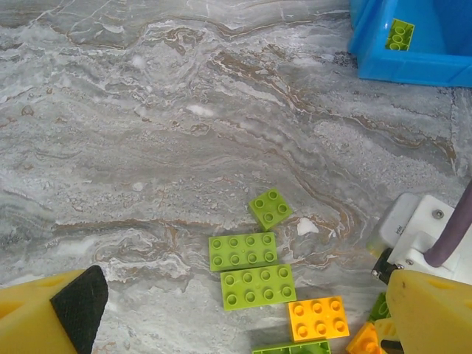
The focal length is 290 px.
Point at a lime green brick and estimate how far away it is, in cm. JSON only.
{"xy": [234, 252], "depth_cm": 27.3}
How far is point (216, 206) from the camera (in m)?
0.300
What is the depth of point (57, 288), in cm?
7.5
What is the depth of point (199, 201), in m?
0.301
